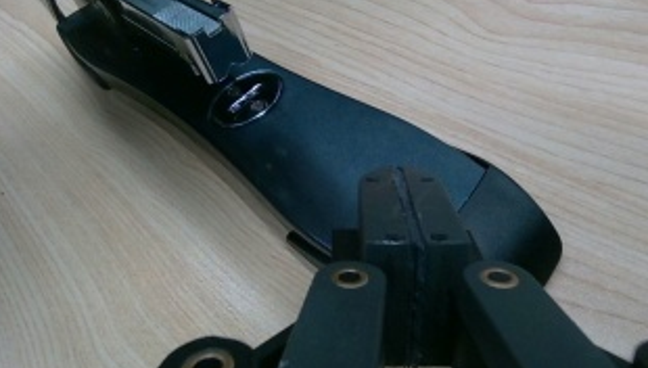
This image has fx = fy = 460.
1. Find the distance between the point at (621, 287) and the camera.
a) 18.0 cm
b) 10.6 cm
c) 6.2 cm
b)
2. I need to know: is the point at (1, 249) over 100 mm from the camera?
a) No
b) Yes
b)
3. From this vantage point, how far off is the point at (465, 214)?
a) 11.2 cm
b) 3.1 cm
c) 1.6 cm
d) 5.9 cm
a)
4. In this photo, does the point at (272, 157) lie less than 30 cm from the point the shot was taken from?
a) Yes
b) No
a)
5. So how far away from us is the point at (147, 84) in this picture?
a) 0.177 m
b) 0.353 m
a)
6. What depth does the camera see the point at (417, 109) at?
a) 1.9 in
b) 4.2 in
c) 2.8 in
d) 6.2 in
d)
